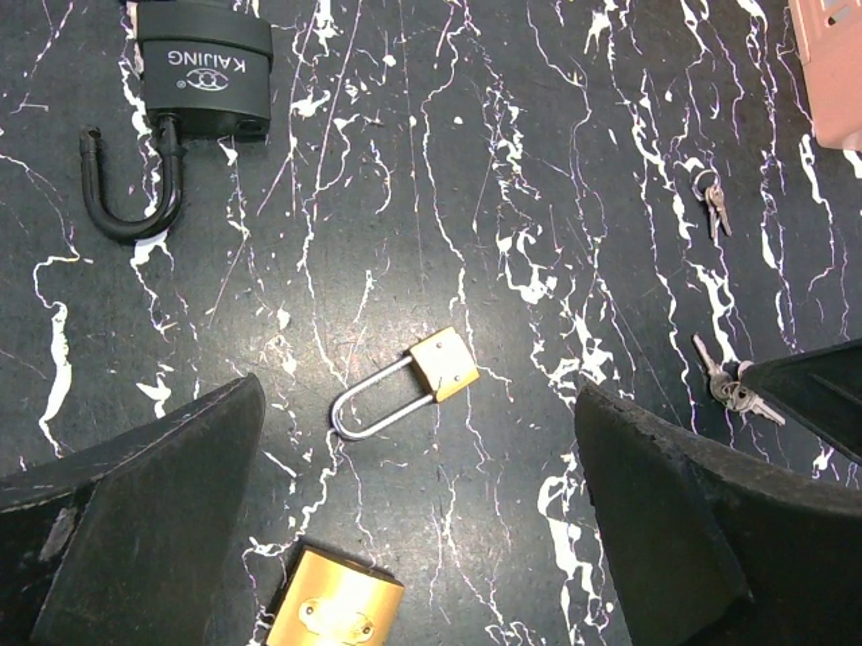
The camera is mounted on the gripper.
Does nudging the black lock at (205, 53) on its right side, as the camera sees it, move it farther or closer, relative to the brass padlock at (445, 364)?
Farther

Counting sideways only, which of the black lock or the brass padlock sits farther from the left side of the frame?
The brass padlock

